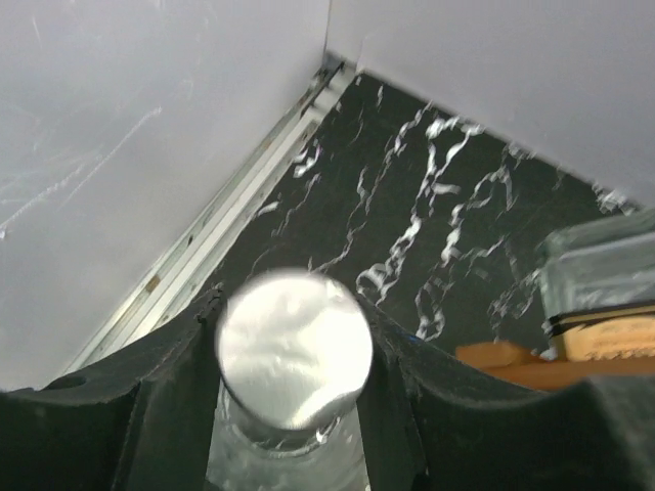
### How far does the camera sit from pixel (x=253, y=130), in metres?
0.409 m

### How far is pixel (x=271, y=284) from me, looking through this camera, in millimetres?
97 mm

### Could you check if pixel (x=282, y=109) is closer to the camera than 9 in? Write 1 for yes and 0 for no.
0

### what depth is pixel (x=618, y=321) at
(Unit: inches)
7.1 in

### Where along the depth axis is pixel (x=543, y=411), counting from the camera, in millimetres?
42 mm

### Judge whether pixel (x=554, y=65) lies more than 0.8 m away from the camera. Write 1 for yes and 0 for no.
0

